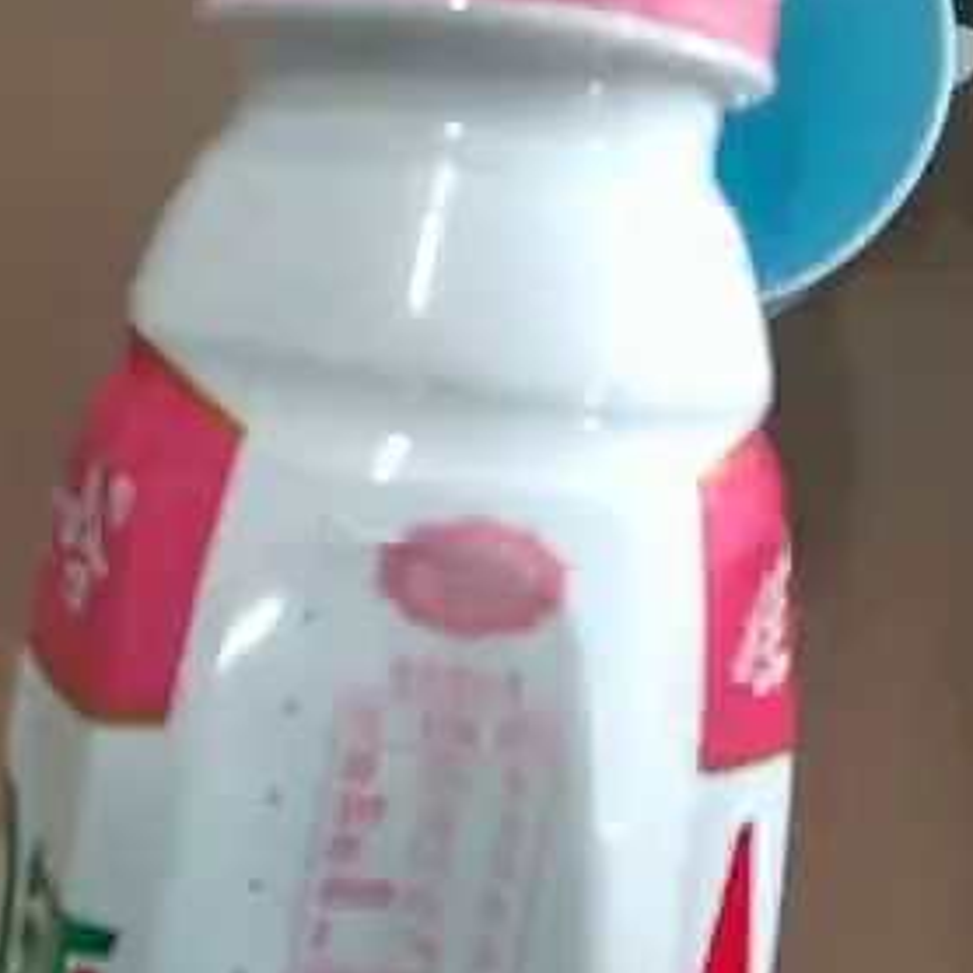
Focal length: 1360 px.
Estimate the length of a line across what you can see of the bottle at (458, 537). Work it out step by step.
True size: about 5.1 cm
Endpoints: (59, 504), (788, 565)
Size in pixels = sqrt((788 - 59)^2 + (565 - 504)^2) = 732 px
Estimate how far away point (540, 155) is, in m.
0.09
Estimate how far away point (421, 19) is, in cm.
8.6
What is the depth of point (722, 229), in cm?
9.7
